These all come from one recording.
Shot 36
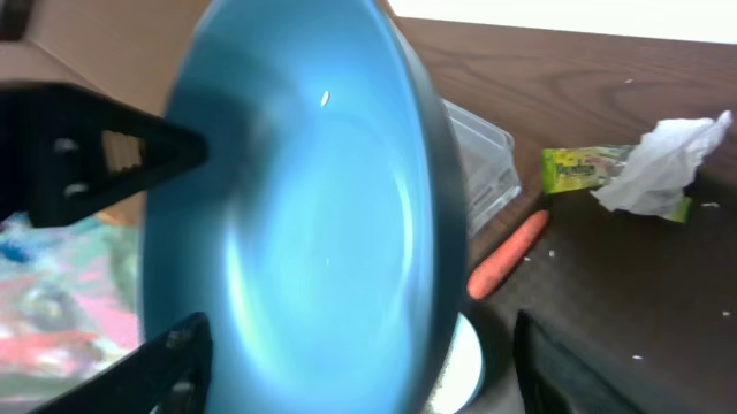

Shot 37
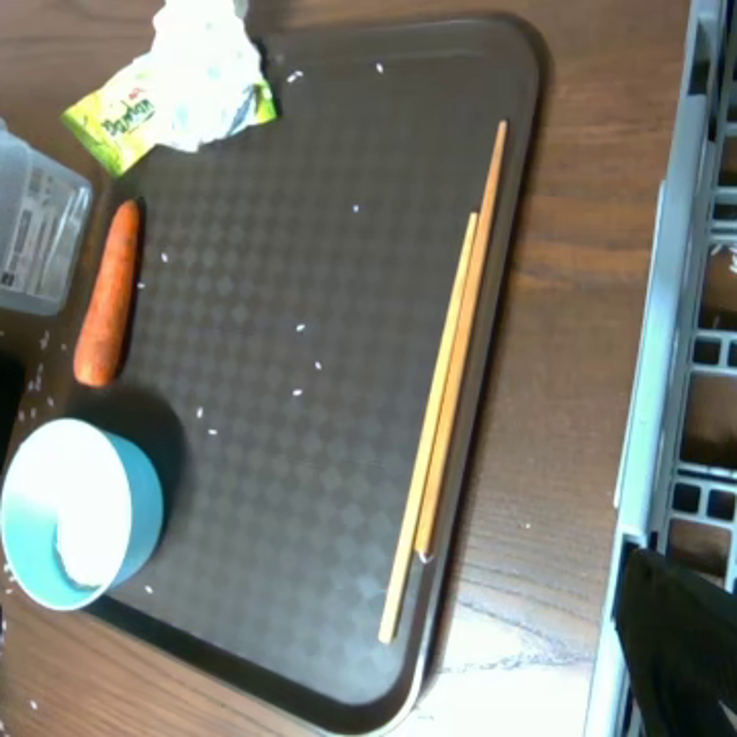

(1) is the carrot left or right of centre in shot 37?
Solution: left
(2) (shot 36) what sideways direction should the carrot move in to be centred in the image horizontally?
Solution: left
